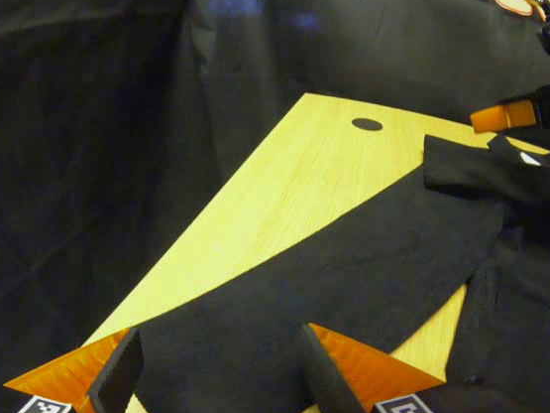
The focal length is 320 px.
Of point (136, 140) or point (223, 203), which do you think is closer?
point (223, 203)

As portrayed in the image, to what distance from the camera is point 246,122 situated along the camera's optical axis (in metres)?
0.80

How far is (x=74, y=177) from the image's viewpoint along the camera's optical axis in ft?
1.31

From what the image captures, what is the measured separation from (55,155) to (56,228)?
12.3 cm

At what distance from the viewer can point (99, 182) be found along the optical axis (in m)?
0.45

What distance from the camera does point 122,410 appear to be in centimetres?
8.6

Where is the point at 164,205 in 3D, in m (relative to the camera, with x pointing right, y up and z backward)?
(-0.241, 0.003, -0.653)

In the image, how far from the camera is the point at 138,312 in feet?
0.60

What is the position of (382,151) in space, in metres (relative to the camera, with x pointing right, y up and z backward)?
(0.148, 0.082, -0.406)

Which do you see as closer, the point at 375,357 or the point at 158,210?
the point at 375,357

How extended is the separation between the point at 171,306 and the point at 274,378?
8.8 centimetres

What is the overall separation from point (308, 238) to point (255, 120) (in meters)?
0.61

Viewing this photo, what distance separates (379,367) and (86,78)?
1.667ft

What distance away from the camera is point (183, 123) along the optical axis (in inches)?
26.34

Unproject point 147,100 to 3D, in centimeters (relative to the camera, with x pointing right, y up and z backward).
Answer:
(-23.7, 22.9, -52.8)

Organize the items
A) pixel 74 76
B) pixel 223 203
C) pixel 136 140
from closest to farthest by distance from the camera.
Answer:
1. pixel 223 203
2. pixel 74 76
3. pixel 136 140

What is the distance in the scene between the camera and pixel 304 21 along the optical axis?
0.60 m

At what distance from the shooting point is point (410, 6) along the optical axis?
1.659 ft

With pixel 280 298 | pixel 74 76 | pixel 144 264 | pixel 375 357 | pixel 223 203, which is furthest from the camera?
pixel 144 264

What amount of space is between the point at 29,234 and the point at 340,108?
55.8 centimetres

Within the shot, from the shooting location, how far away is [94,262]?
460mm

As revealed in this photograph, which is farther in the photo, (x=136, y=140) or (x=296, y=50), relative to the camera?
(x=296, y=50)

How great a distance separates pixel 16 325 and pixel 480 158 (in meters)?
0.68
